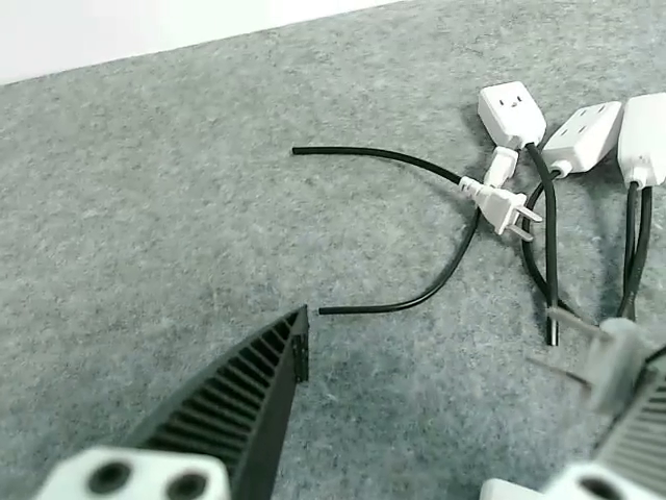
### The white plug @ column 586, row 138, length end to end in inches?
2.0 inches

### How broad is the white plug @ column 586, row 138 in inches?
1.2 inches

